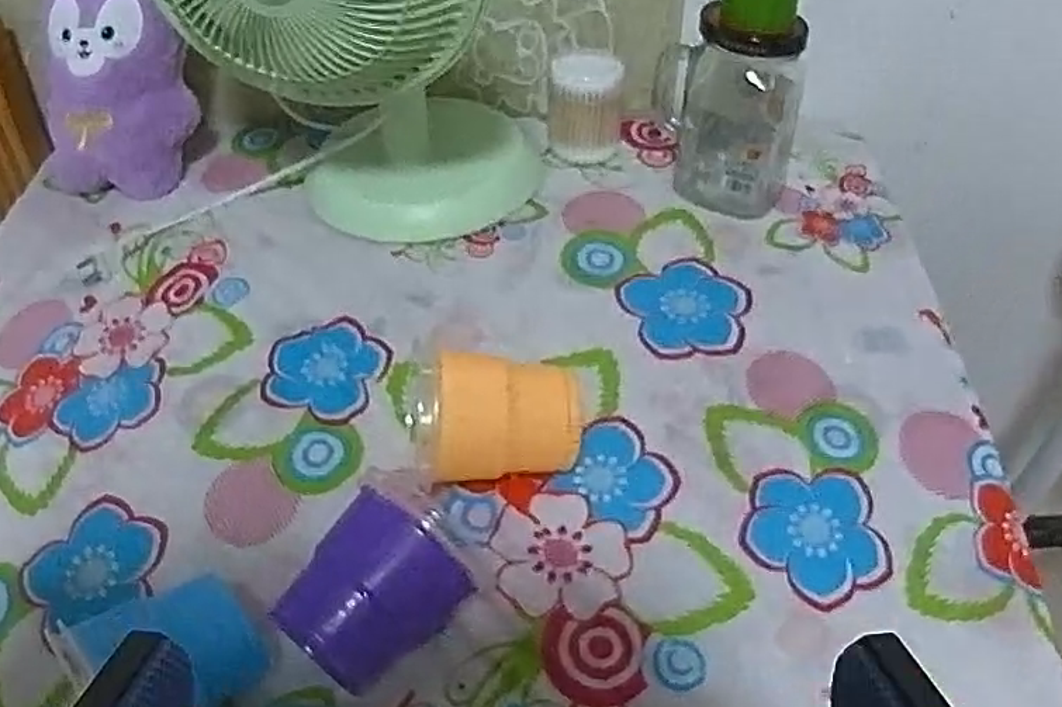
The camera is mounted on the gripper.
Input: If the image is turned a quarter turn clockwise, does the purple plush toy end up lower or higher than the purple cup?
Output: higher
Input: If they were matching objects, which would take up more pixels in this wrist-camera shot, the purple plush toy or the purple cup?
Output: the purple cup
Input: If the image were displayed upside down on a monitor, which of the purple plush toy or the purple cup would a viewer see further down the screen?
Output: the purple plush toy
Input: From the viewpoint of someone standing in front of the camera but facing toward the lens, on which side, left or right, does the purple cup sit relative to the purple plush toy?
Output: left
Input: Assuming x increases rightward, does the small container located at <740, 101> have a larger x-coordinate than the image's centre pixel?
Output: yes
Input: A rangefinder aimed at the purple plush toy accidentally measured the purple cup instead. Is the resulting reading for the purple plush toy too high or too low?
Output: too low
